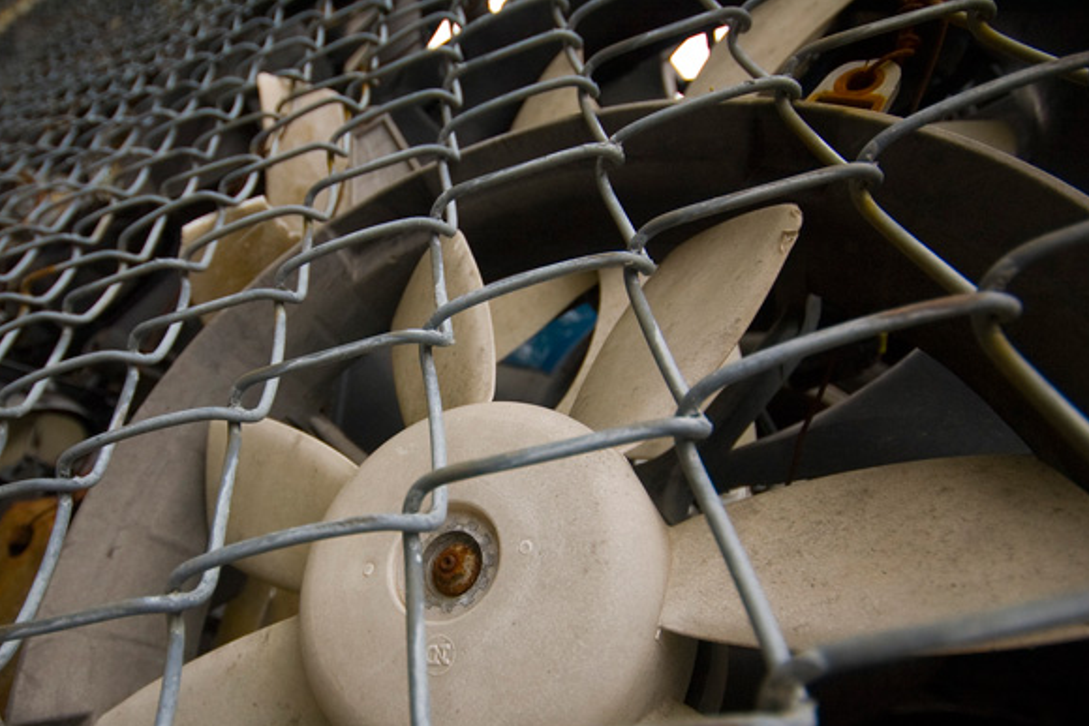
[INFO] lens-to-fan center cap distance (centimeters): 27.0
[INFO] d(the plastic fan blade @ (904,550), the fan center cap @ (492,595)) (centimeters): 11.5
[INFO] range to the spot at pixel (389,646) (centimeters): 27.9
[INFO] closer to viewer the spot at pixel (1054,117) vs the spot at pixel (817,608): spot at pixel (817,608)
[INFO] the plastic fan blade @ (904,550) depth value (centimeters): 25.7
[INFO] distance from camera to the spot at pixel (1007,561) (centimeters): 24.3
